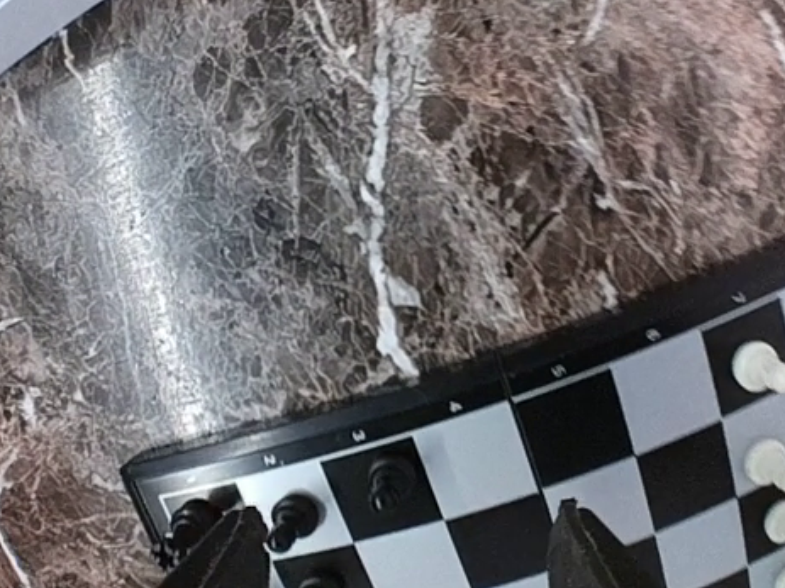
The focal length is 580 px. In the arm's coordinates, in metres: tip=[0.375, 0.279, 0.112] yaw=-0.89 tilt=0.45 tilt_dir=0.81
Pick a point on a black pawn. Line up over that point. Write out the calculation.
Black pawn: at (295, 515)
Going straight down, the gripper lands at: (425, 415)
Error right in the picture: about -0.041 m
Error up in the picture: about -0.035 m
Picture right, in the arm's axes = (cos(yaw), sin(yaw)) = (cos(-0.89), sin(-0.89)) = (0.629, -0.777)
Picture up, in the arm's axes = (-sin(yaw), cos(yaw)) = (0.777, 0.629)
Move = error right * picture right + error up * picture up = -0.041 * (0.629, -0.777) + (-0.035) * (0.777, 0.629) = (-0.053, 0.010) m
Target = tip + move = (0.375, 0.279) + (-0.053, 0.010) = (0.322, 0.289) m
Length of the move = sqrt((-0.053)^2 + 0.010^2) = 0.054 m
Already lined up (within 0.02 m)? 0.054 >= 0.02, so no
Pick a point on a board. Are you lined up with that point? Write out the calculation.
Board: at (619, 414)
Going straight down, the gripper lands at: (425, 415)
Error right in the picture: about 0.061 m
Error up in the picture: about -0.001 m
Picture right, in the arm's axes = (cos(yaw), sin(yaw)) = (cos(-0.89), sin(-0.89)) = (0.629, -0.777)
Picture up, in the arm's axes = (-sin(yaw), cos(yaw)) = (0.777, 0.629)
Move = error right * picture right + error up * picture up = 0.061 * (0.629, -0.777) + (-0.001) * (0.777, 0.629) = (0.038, -0.048) m
Target = tip + move = (0.375, 0.279) + (0.038, -0.048) = (0.413, 0.231) m
Length of the move = sqrt(0.038^2 + (-0.048)^2) = 0.061 m
Lined up (within 0.02 m)? 0.061 >= 0.02, so no
